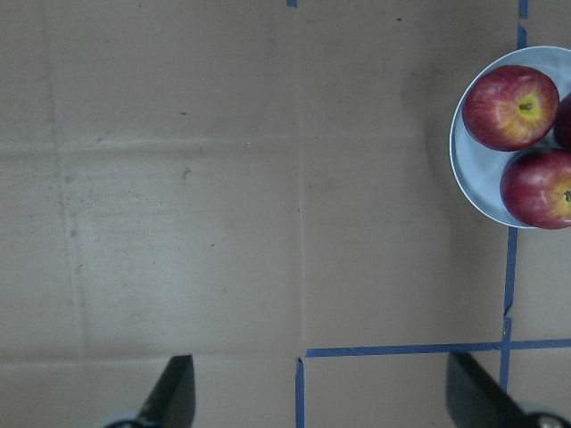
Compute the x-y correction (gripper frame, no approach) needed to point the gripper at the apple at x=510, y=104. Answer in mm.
right: 185 mm and up: 134 mm
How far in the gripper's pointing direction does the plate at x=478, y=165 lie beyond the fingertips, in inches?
11.6 in
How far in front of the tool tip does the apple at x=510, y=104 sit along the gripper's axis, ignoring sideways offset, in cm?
22.5 cm
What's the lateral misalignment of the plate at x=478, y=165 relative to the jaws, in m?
right: 0.190 m
